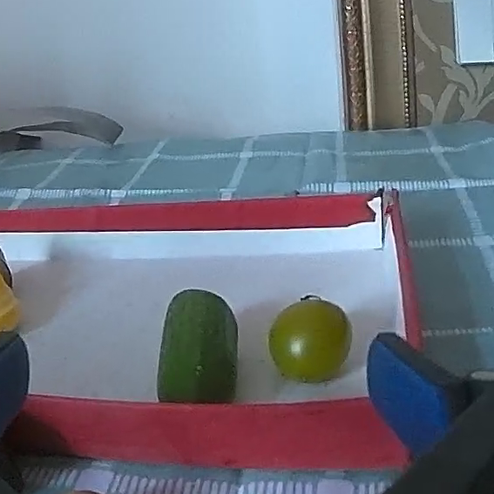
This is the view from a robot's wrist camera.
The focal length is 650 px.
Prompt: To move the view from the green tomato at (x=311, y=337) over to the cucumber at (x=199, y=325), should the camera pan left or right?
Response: left

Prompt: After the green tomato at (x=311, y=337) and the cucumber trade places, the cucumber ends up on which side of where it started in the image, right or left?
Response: right

